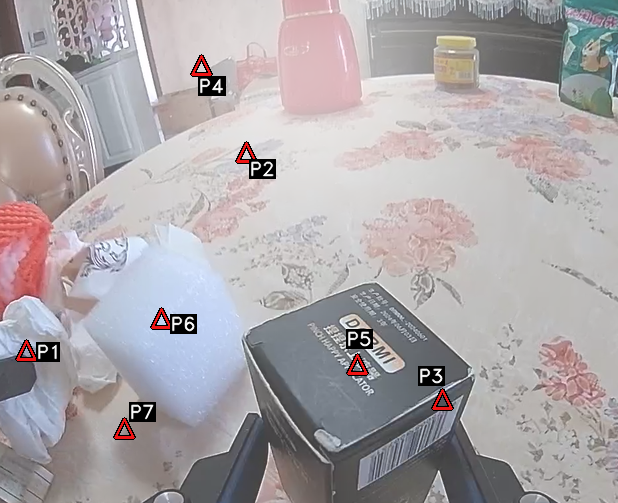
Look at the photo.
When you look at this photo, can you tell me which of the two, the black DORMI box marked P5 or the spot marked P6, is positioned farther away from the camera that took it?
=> The spot marked P6.
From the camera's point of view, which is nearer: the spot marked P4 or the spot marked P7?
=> The spot marked P7.
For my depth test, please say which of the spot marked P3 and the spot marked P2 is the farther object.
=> The spot marked P2.
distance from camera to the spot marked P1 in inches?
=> Roughly 6.5 inches.
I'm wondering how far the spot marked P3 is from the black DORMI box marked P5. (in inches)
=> Roughly 0.7 inches.
